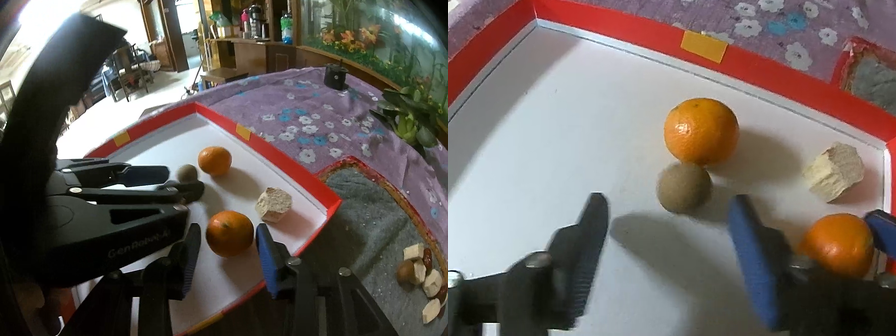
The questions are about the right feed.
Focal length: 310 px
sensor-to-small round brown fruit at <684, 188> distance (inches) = 4.8
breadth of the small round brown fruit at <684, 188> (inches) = 0.9
